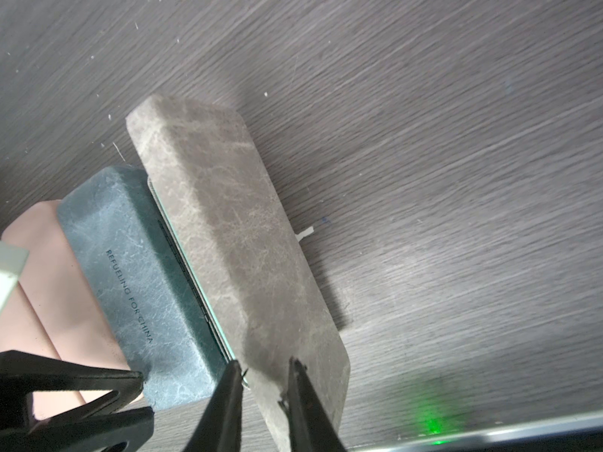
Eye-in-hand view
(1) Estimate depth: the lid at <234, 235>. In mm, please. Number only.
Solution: 106
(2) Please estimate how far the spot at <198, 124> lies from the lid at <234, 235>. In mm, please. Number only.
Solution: 52
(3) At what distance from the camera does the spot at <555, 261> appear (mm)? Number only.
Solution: 152
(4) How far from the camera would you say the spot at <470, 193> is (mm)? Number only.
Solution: 153
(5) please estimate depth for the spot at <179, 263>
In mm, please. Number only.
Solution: 158
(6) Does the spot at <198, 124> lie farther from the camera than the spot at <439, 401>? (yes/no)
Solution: No.
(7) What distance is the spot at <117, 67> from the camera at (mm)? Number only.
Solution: 171
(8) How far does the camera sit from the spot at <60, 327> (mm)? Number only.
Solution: 183
